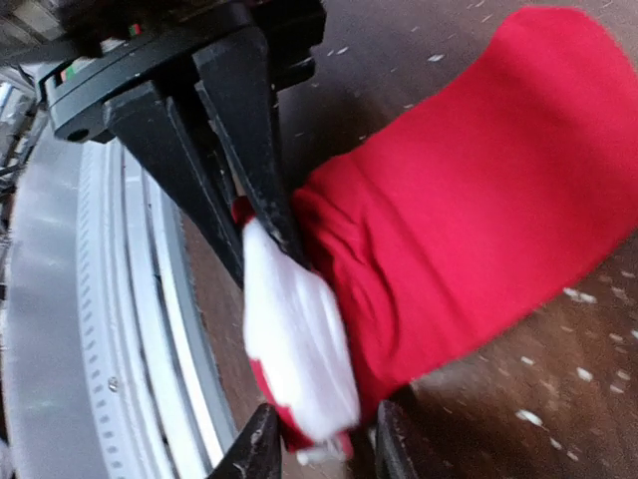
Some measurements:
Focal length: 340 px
Say the depth of point (605,119). Use centimeters.
8.2 centimetres
Please tell me the depth of point (486,81) as seen from the camera. Use centimeters.
11.0 centimetres
Does the camera see point (309,220) at a greater distance than point (59,313)? (yes/no)
No
Estimate, in the real 3D scene, the distance from point (411,401) to point (72,162). Use centimeters.
43.9 centimetres
Between point (59,313) and point (398,79), how far is it, in centimeters?
33.9 centimetres
Depth reading at point (72,162), in centimeters?
33.5 centimetres
How far do you reckon point (309,220) is from point (605,119), in centimeters?
11.2 centimetres
